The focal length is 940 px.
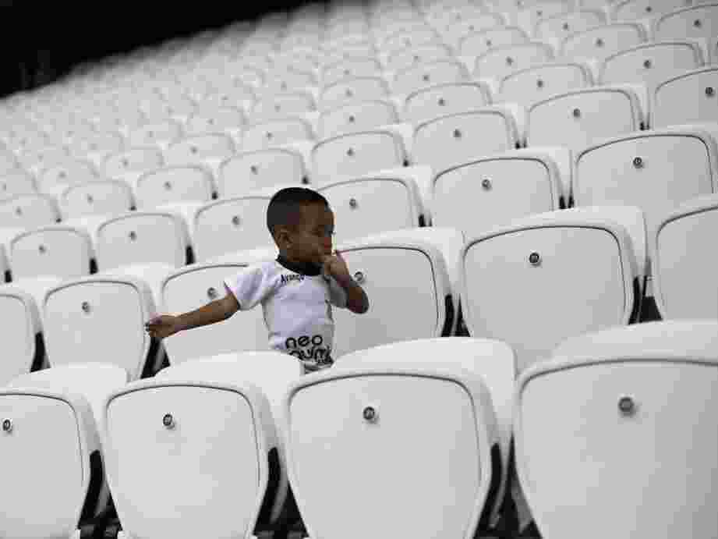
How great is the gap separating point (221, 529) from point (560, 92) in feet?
10.3

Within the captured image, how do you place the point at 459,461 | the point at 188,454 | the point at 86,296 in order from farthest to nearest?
the point at 86,296, the point at 188,454, the point at 459,461

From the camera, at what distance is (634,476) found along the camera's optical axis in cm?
169

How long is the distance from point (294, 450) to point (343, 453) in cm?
13

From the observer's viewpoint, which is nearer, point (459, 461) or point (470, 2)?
point (459, 461)

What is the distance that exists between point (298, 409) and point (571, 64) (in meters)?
3.55

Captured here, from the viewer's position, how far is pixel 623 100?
4063 millimetres

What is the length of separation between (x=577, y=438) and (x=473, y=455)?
0.24m

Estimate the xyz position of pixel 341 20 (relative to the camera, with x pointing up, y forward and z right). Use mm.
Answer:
(3169, 11923, -218)

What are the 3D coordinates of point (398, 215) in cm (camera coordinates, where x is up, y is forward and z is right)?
(21, 371, 16)

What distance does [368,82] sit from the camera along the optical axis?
671 cm

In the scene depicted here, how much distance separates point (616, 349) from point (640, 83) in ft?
9.78

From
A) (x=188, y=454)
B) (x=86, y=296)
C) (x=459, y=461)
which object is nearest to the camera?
(x=459, y=461)

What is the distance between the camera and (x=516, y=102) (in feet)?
17.0

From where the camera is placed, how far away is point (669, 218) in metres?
2.46

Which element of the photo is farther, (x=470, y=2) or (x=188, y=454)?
(x=470, y=2)

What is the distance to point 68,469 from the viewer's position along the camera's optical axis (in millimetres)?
2477

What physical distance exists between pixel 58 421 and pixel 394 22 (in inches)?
334

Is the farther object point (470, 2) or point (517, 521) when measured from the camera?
point (470, 2)

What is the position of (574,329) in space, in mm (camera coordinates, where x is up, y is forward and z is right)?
(-171, 2670, 617)

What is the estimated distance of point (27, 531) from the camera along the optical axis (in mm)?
2508

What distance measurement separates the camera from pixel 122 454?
2328mm

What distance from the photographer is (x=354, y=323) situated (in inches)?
119
